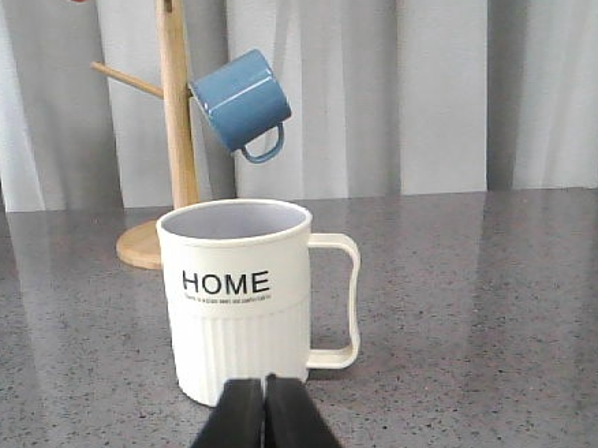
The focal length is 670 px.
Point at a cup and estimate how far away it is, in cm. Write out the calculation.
Pixel: (242, 99)
Endpoints: (214, 129), (283, 92)
Apparent size = sqrt((283 - 214)^2 + (129 - 92)^2) = 78 px
Real size: about 6.7 cm
Depth = focal length * real size / apparent size = 670 * 6.7 / 78 = 57.6 cm
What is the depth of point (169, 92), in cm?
57.0
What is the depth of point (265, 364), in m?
0.349
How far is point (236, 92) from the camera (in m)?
0.561
